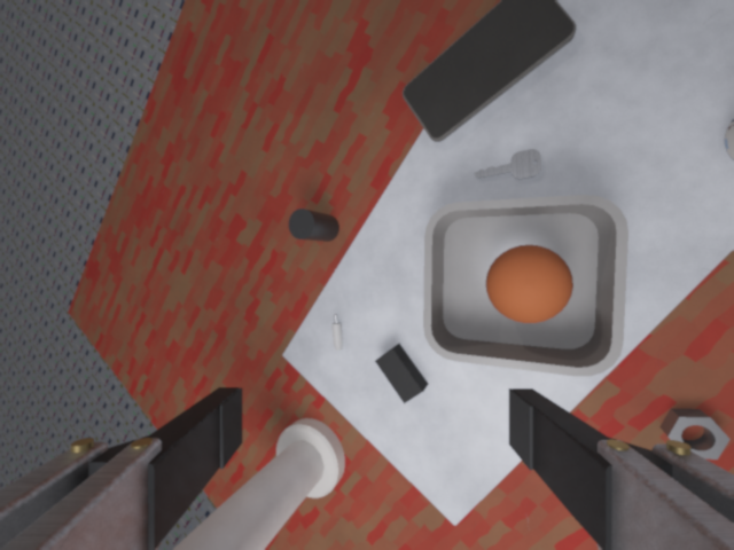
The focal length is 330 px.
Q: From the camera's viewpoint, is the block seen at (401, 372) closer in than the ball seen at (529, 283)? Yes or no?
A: no
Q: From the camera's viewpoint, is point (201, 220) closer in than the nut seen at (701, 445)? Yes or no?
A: no
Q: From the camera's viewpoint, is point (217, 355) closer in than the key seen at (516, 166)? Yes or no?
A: no
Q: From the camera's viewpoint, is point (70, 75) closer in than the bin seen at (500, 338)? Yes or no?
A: no
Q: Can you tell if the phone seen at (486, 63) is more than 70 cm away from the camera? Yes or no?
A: no
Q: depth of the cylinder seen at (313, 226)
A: Looks like 34.6 cm.
